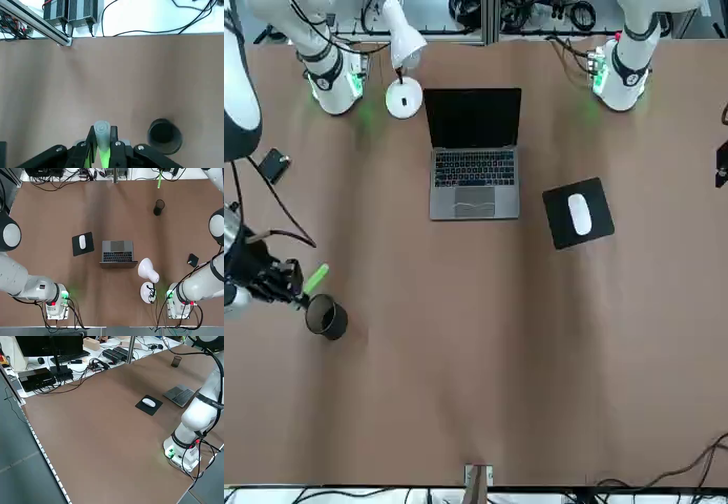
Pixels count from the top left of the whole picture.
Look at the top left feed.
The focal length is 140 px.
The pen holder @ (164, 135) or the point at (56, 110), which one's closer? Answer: pen holder @ (164, 135)
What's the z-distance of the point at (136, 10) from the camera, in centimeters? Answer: 55.1
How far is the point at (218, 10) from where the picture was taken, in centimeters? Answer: 46.1
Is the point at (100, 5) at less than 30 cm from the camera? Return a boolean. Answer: False
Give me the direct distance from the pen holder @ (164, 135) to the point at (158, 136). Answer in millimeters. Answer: 20
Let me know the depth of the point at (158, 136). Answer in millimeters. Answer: 447
